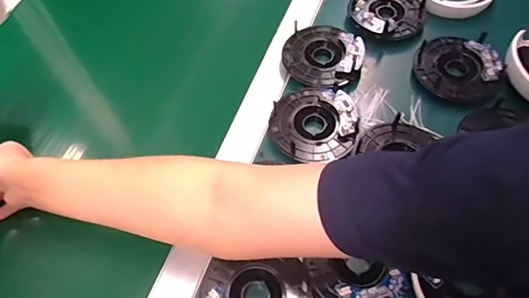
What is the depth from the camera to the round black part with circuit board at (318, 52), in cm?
53.9
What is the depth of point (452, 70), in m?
0.517
